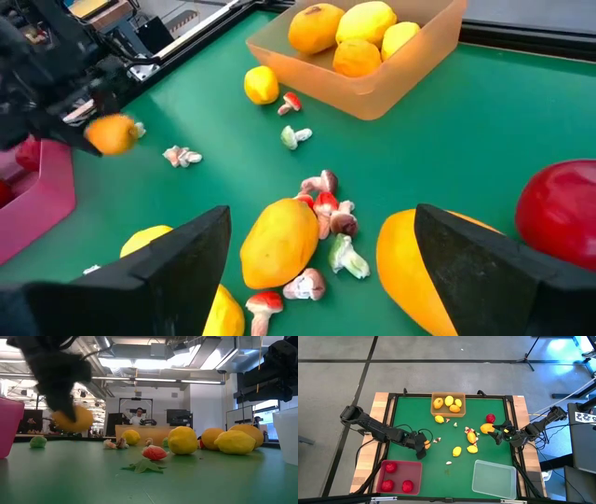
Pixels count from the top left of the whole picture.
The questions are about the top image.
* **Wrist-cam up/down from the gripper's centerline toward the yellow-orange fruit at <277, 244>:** down
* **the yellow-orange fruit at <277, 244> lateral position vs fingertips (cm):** 2.6 to the left
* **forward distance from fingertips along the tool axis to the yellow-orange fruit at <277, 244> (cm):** 10.2
